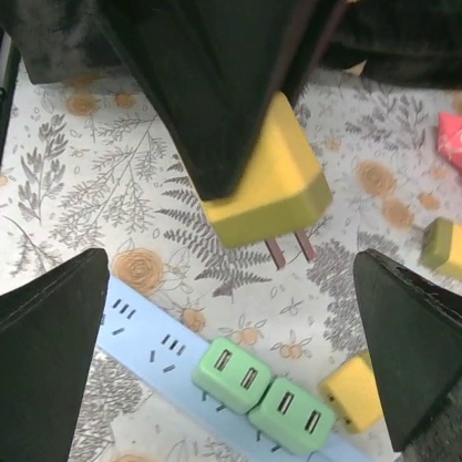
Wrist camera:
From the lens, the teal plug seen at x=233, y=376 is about 27.3cm away.
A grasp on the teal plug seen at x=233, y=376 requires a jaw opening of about 4.0cm.
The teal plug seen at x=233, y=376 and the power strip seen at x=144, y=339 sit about 7.6cm from each other.
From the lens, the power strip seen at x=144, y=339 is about 32.0cm away.
